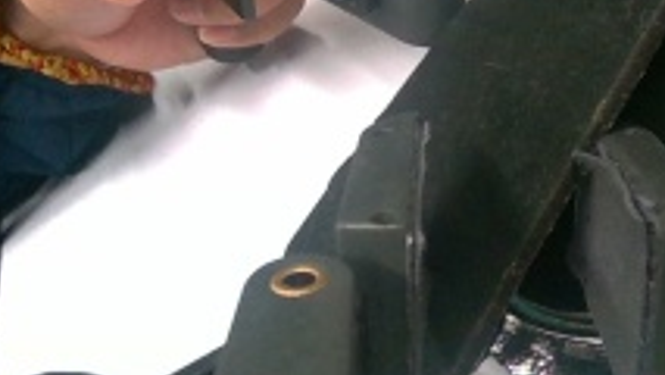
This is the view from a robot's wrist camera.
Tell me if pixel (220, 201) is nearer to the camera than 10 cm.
no
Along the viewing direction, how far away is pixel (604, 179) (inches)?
3.1 in
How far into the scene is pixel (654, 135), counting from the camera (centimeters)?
8.4 cm
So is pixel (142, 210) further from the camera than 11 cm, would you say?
yes
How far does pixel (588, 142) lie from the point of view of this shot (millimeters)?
87 mm
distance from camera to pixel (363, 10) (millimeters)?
165 mm
